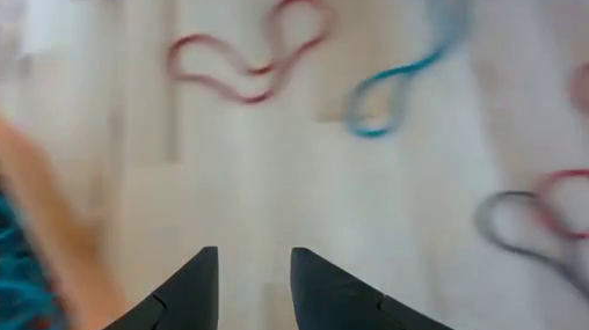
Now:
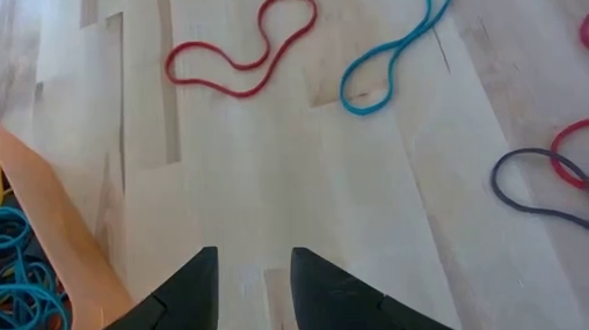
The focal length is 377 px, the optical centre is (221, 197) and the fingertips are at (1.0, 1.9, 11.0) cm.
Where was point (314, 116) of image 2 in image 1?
[320, 131]
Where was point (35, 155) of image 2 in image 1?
[22, 139]
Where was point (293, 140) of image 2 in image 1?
[297, 154]
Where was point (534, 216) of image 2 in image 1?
[518, 256]
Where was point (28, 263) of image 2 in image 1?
[16, 259]
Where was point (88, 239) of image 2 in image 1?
[77, 233]
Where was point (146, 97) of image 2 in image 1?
[146, 88]
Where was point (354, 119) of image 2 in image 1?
[358, 140]
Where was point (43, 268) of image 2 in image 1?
[32, 263]
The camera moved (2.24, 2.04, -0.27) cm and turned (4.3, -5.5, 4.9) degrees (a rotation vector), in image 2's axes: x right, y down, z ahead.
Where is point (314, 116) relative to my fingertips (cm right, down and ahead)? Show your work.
Match in image 1: (320, 131)
Lens distortion: small
Without the rotation = (320, 131) rotated by (-4.3, 5.5, -4.9) degrees = (353, 148)
Parallax in x = 353 - 314 = 39 px
Pixels from centre = 353 - 221 = 132 px
Depth = (focal length * move right - pixels from centre * move ahead) / parallax = (377 * 2.24 - 132 * (-0.27)) / 39 = (844.48 - (-35.64)) / 39 = 880.12 / 39 = 22.6 cm
Right of the camera = (x - centre x) * depth / focal length = (314 - 221) * 22.6 / 377 = 5.6 cm
Down from the camera = (y - centre y) * depth / focal length = (116 - 197) * 22.6 / 377 = -4.9 cm
Offset = (right, down, depth) - fingertips = (5.6, -4.9, 22.6) - (1.0, 1.9, 11.0) = (4.6, -6.8, 11.6) cm
Between the fingers? no
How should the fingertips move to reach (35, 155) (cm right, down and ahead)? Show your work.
Match in image 1: (22, 139)
Lens distortion: small
Without the rotation = (22, 139) rotated by (-4.3, 5.5, -4.9) degrees = (65, 184)
Parallax in x = 65 - 35 = 30 px
Pixels from centre = 65 - 221 = -156 px
Depth = (focal length * move right - pixels from centre * move ahead) / parallax = (377 * 2.24 - (-156) * (-0.27)) / 30 = (844.48 - 42.12) / 30 = 802.36 / 30 = 26.7 cm
Right of the camera = (x - centre x) * depth / focal length = (35 - 221) * 26.7 / 377 = -13.2 cm
Down from the camera = (y - centre y) * depth / focal length = (155 - 197) * 26.7 / 377 = -3.0 cm
Offset = (right, down, depth) - fingertips = (-13.2, -3.0, 26.7) - (1.0, 1.9, 11.0) = (-14.2, -4.9, 15.7) cm
Between the fingers? no
